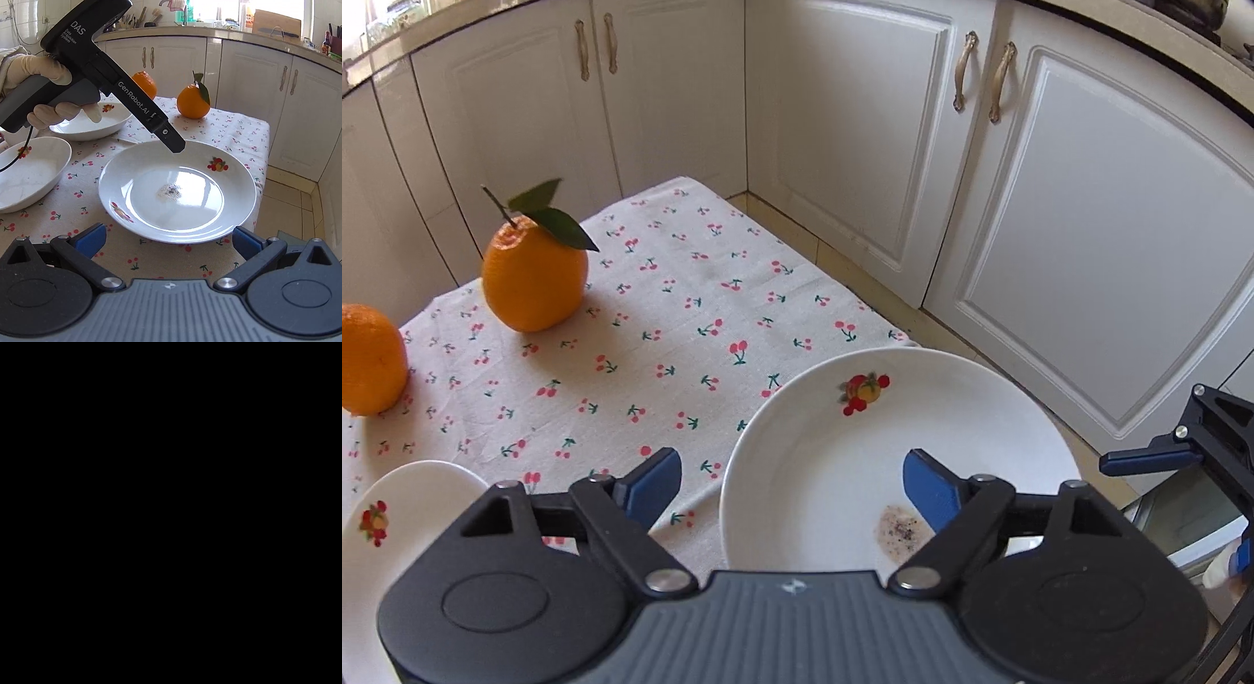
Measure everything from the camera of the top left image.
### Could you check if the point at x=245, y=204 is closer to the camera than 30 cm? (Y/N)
Y

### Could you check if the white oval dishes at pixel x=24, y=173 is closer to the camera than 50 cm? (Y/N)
Y

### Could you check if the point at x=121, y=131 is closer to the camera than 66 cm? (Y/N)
Y

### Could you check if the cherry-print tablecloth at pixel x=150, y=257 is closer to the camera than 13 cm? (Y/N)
N

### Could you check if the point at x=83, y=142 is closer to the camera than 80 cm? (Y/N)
Y

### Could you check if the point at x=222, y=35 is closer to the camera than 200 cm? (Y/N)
Y

